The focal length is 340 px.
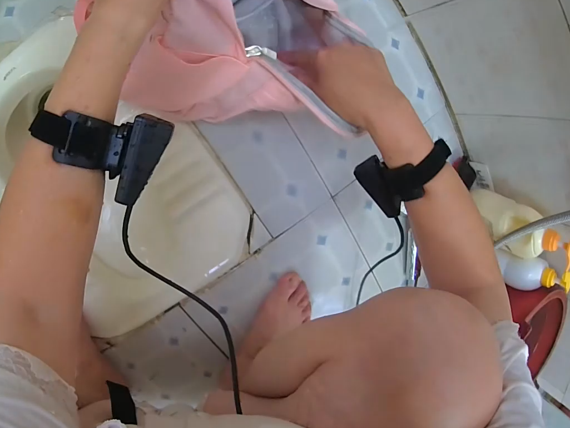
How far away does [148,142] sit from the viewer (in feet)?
0.755

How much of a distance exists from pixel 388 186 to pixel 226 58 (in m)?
0.224

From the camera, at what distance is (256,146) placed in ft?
1.617

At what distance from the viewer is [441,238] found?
316mm

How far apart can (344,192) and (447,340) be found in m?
0.395

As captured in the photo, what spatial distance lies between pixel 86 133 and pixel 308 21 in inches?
14.84

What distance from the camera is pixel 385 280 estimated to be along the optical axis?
0.632 m

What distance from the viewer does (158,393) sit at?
1.840 ft

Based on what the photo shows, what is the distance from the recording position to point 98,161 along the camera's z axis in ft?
0.687

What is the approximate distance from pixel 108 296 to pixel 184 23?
0.425 m

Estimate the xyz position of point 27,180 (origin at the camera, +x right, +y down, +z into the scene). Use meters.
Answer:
(-0.170, -0.020, 0.180)

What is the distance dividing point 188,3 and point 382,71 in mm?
220

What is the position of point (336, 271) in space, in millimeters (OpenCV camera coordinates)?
(92, 102, 595)

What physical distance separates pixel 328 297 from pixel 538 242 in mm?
400

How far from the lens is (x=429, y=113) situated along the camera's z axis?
1.890 ft

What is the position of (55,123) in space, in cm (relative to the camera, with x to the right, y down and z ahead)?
(-15.2, -6.0, 18.6)

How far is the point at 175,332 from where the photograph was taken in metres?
0.528

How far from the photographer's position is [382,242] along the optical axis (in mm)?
604
